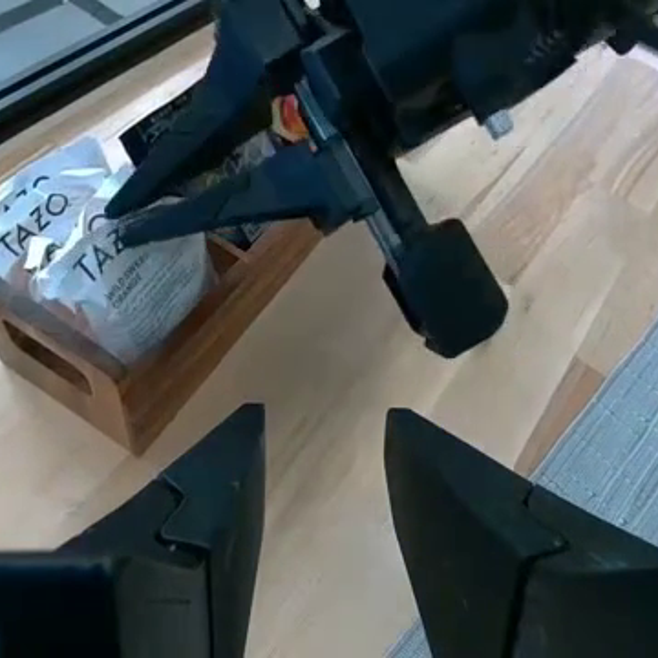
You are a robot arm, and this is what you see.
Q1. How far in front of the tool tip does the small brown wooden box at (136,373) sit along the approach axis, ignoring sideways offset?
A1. Roughly 106mm

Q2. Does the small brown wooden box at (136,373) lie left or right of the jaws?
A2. Left

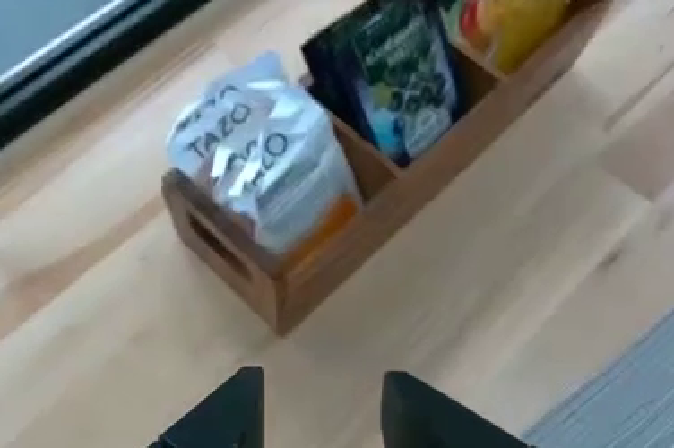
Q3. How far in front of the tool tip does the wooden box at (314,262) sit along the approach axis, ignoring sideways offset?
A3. Roughly 145mm

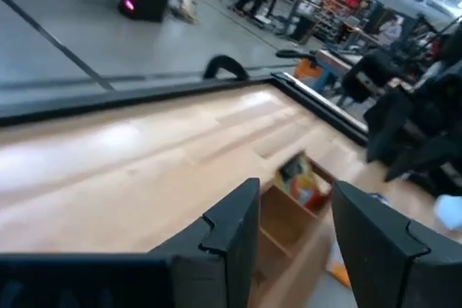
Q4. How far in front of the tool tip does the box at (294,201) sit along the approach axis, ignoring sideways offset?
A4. Roughly 216mm

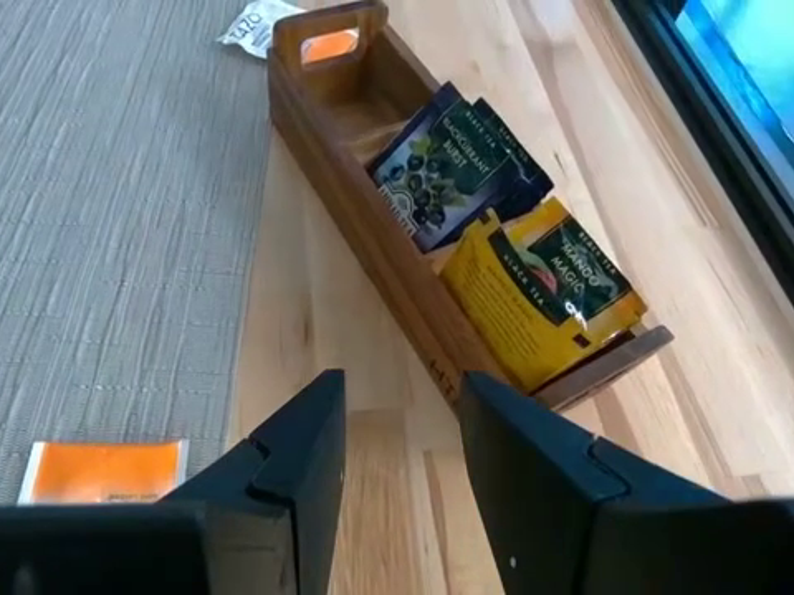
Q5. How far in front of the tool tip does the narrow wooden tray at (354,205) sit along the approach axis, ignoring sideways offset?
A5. Roughly 170mm

